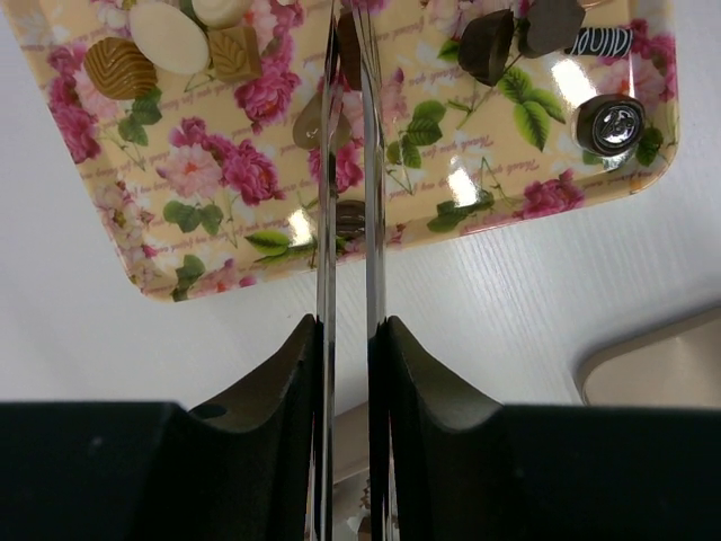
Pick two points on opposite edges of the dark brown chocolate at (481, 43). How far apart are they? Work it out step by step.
True span ≈ 2.3 cm
Endpoints: (461, 39), (509, 50)
Span in pixels = √((509 - 461)² + (50 - 39)²) = 49 px
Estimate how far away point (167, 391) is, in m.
0.307
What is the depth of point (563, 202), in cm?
21.4
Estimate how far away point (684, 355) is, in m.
0.242
